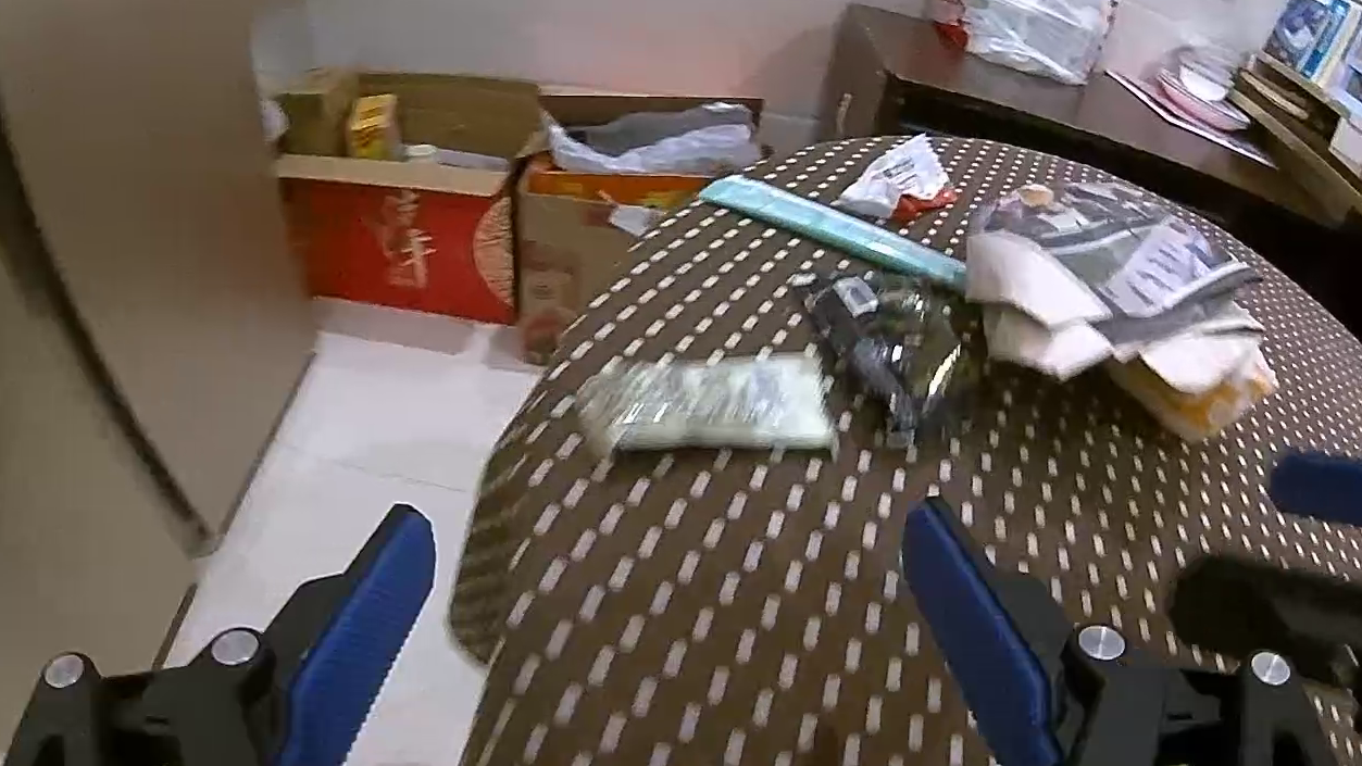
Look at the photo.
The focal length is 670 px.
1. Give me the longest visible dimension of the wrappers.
Approximately 2.9 inches
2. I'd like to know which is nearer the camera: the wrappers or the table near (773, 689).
The table
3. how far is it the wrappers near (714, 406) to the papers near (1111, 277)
Approximately 5.7 inches
